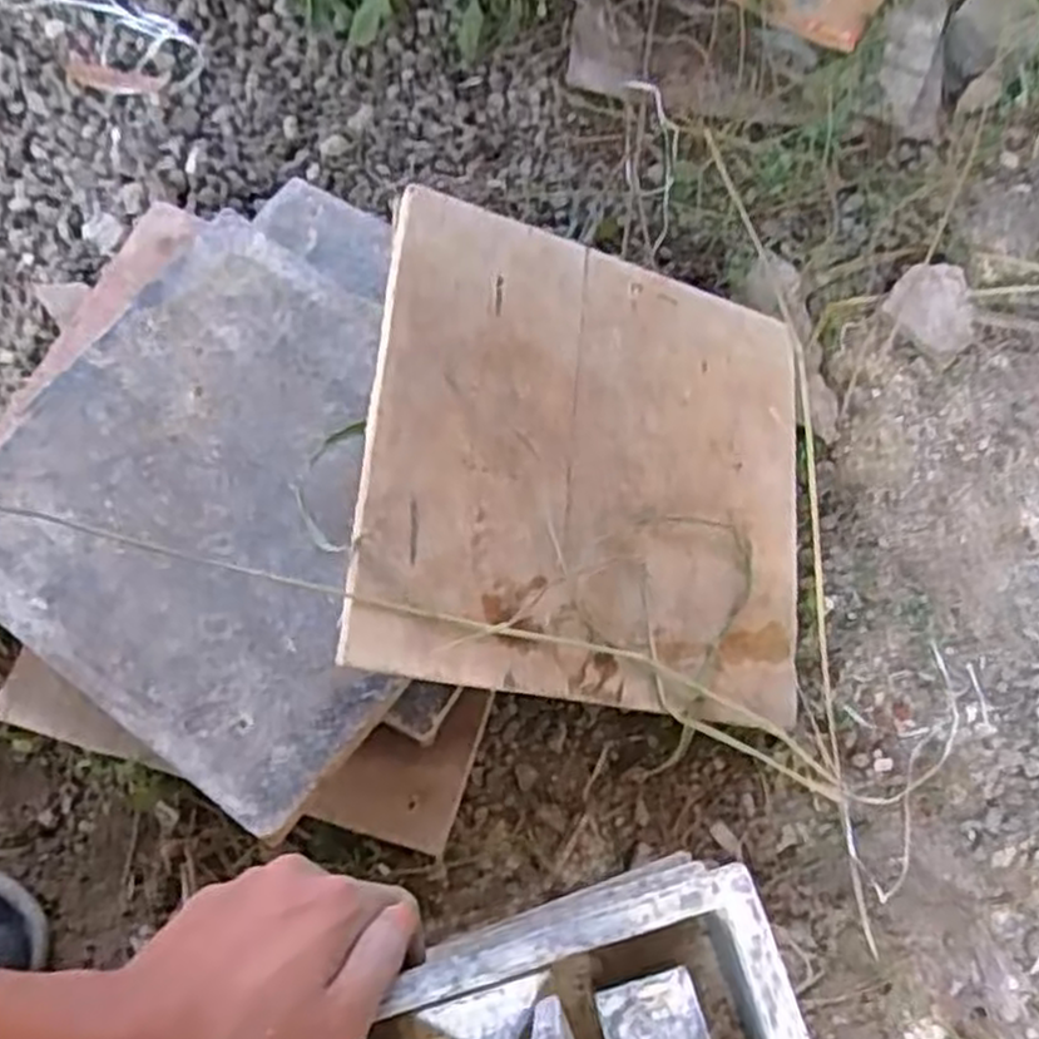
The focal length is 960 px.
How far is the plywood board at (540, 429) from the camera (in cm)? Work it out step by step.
Edge pixels: (565, 237), (565, 702)
Real size: about 24.0 cm
Apparent size = 702 - 237 = 465 px
Distance = focal length * real size / apparent size = 960 * 24.0 / 465 = 49.5 cm
